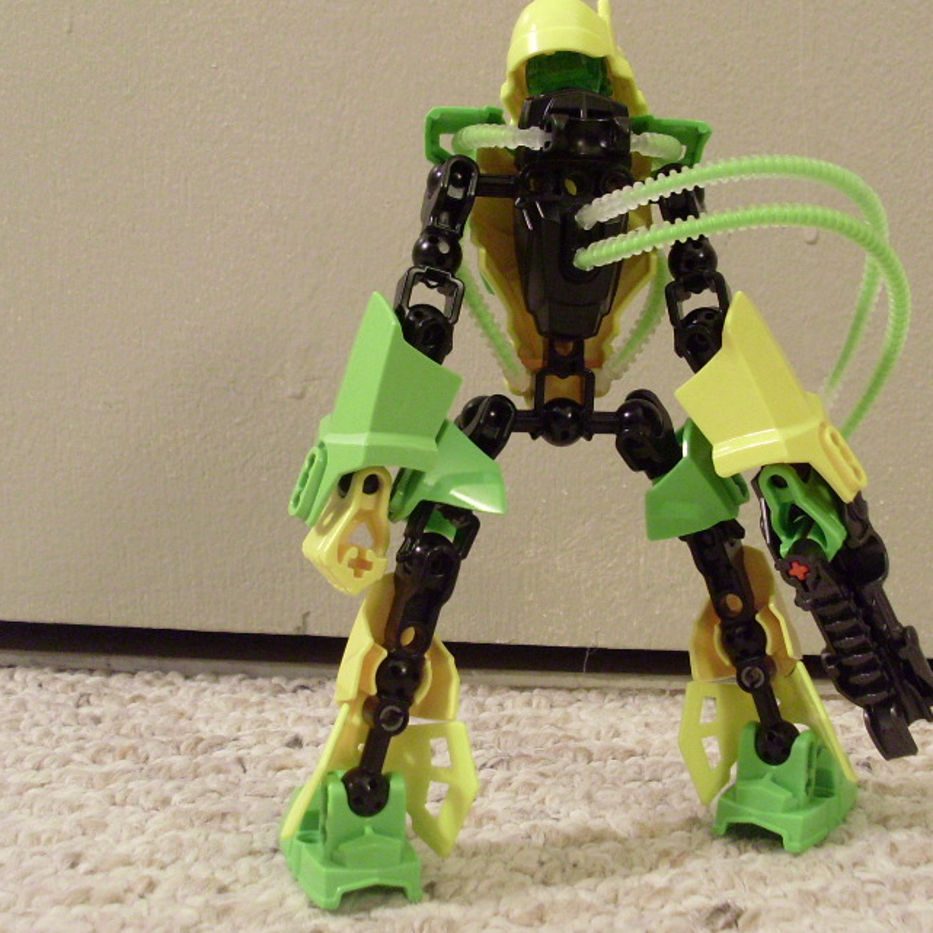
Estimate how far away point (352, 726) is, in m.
0.344
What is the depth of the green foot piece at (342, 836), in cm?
35.4
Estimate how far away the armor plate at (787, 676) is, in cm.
39.2
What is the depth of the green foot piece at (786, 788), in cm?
38.7
